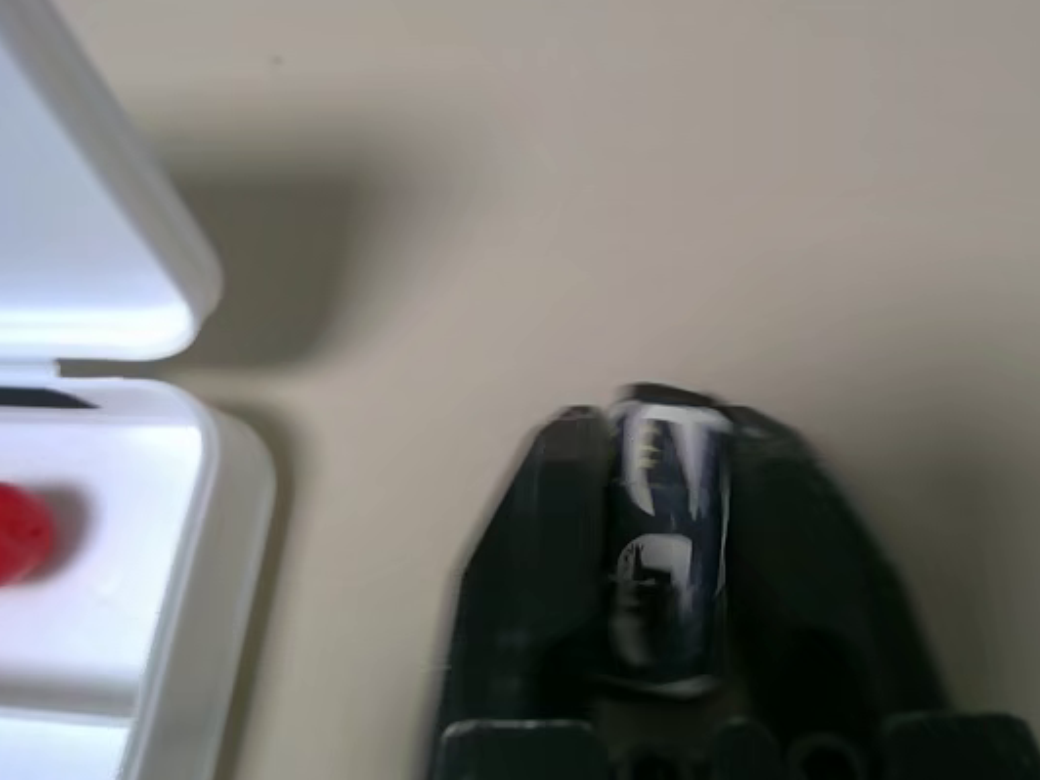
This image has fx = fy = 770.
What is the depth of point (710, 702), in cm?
9.6
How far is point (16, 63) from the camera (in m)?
0.079
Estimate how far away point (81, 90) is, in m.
0.082
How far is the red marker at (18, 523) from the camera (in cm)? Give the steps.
Actual span ≈ 1.4 cm
Opposite edges: (18, 487), (18, 579)
Apparent span = 579 - 487 = 92 px
Distance from the camera = focal length * actual span / apparent span = 770 * 1.4 / 92 = 11.7 cm
